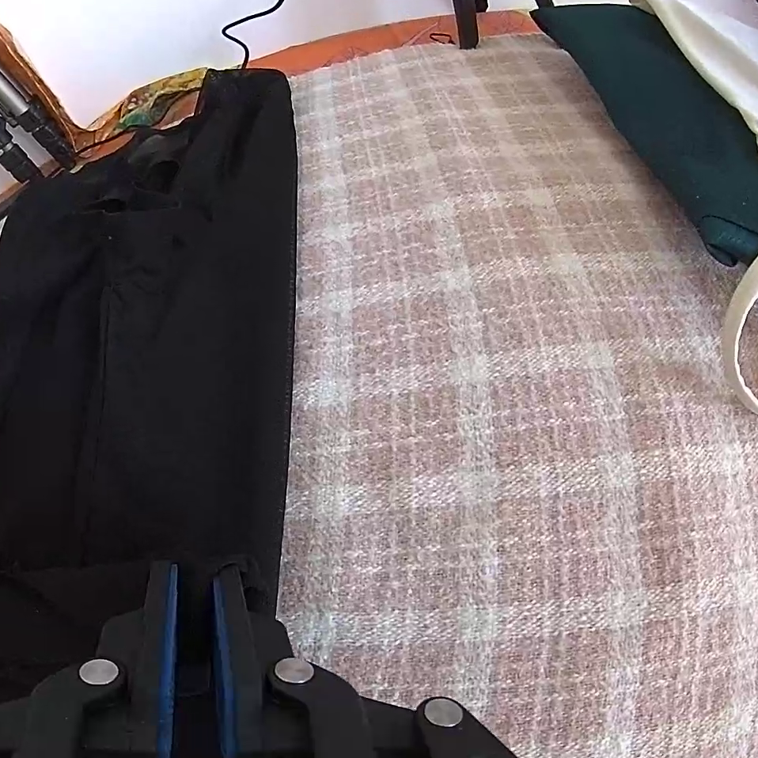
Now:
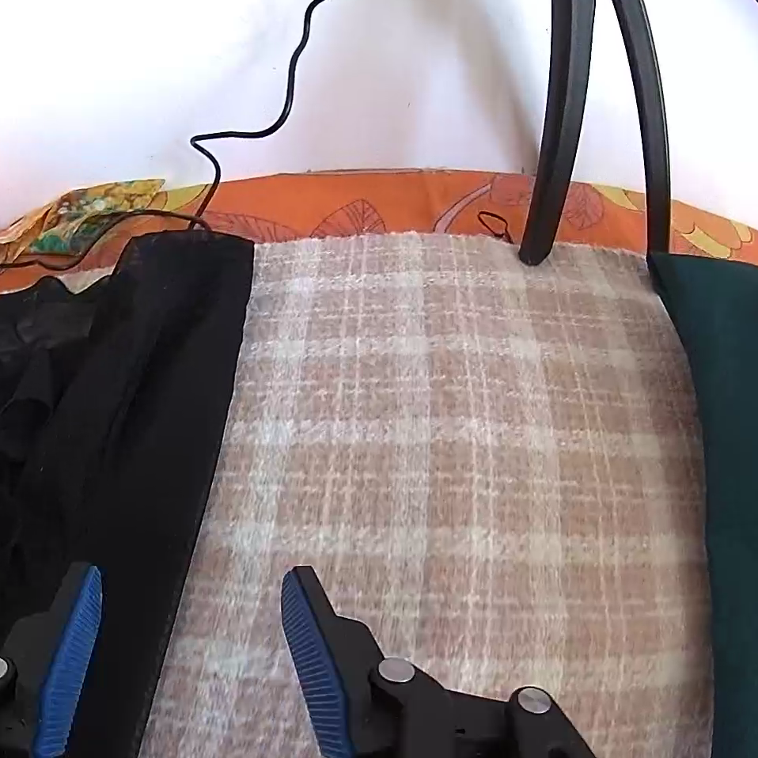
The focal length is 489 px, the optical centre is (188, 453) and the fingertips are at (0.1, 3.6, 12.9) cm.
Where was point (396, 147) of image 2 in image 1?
[366, 11]
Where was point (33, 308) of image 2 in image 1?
[135, 147]
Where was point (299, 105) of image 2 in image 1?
out of view
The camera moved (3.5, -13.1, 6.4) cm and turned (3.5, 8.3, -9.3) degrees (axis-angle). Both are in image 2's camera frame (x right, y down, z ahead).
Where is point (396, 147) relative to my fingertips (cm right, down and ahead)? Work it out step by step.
In image 1: (366, 11)
Lens distortion: too large to triangulate
Depth by eye ≈ 22.2 cm
Right of the camera ≈ 12.0 cm
Down from the camera ≈ -17.6 cm
From the fingertips = (right, down, depth) - fingertips = (12.0, -17.6, 22.2) - (0.1, 3.6, 12.9) = (11.9, -21.2, 9.3) cm
Between the fingers? no
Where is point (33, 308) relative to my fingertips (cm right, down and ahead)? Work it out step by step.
In image 1: (135, 147)
Lens distortion: too large to triangulate
Depth by eye ≈ 24.8 cm
Right of the camera ≈ -8.4 cm
Down from the camera ≈ -7.9 cm
From the fingertips = (right, down, depth) - fingertips = (-8.4, -7.9, 24.8) - (0.1, 3.6, 12.9) = (-8.5, -11.5, 11.9) cm
Between the fingers? no
